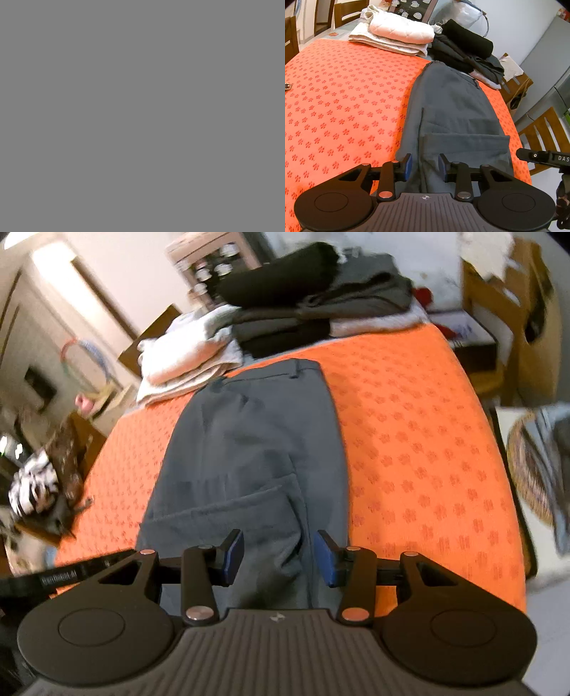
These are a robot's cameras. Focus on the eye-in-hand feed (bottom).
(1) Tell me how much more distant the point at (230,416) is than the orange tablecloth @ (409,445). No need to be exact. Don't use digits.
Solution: Three inches
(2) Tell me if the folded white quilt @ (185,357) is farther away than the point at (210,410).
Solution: Yes
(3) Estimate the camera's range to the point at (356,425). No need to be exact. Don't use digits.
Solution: Eleven inches
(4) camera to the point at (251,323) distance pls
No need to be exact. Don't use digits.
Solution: Seventeen inches
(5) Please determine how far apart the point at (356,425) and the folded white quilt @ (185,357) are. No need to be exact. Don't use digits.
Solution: Fourteen inches
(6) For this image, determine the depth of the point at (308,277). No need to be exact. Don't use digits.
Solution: Thirteen inches
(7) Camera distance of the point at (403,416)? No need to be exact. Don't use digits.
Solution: Ten inches
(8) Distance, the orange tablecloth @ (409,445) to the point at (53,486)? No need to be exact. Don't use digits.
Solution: Thirty-one inches
